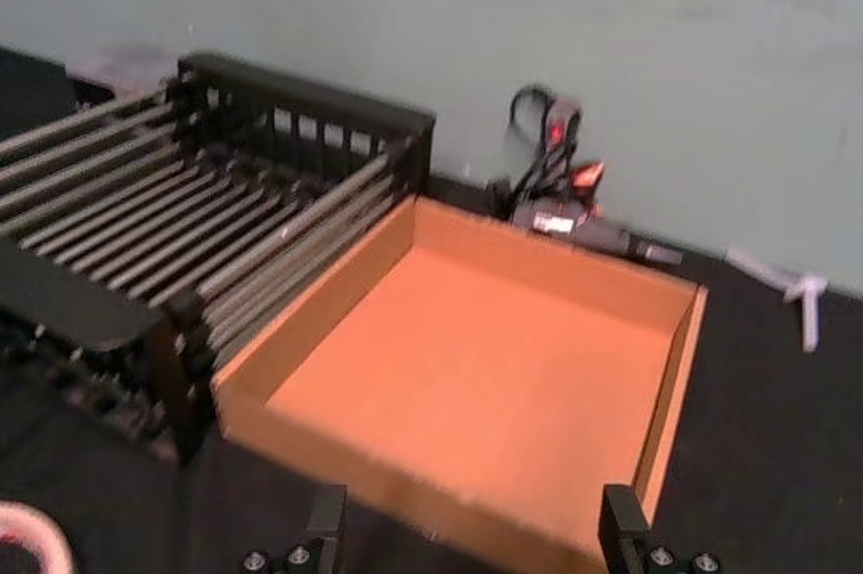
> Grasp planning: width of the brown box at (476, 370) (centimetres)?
20.1 cm
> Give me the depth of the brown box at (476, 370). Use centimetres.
36.0 cm
